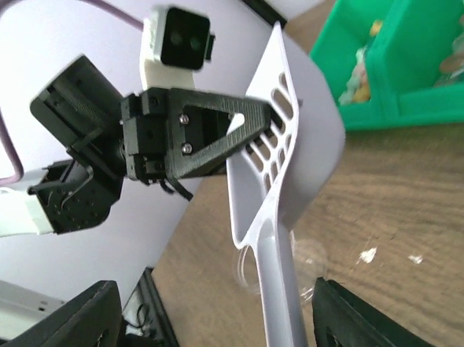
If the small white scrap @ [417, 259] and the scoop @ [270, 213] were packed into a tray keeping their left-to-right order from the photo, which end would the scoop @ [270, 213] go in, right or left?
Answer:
Left
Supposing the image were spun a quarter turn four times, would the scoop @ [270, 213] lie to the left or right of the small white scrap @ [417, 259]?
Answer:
Left
